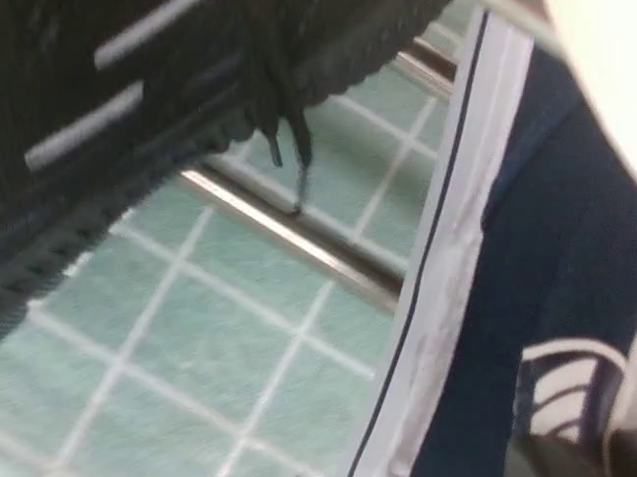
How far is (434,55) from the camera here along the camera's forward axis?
0.33m

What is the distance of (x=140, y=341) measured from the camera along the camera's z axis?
0.29m

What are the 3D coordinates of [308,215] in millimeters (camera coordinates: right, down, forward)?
(-4, -8, 310)

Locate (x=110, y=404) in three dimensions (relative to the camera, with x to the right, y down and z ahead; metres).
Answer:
(-0.068, 0.054, 0.283)

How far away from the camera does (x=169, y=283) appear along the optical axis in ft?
0.97

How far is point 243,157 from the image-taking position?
0.31m

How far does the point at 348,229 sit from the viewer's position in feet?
1.03

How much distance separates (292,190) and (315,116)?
0.03 meters

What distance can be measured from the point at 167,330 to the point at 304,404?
5.2cm

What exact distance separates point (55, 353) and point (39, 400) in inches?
0.63

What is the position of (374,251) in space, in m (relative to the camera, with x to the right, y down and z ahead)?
(0.019, 0.005, 0.314)

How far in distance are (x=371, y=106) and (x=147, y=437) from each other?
0.14m

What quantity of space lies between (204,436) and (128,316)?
0.05 metres

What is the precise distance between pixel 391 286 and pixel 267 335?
4.7 cm

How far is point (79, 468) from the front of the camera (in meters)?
0.28

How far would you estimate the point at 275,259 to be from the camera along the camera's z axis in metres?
0.30

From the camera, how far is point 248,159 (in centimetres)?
31.0

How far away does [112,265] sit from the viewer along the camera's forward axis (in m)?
0.29
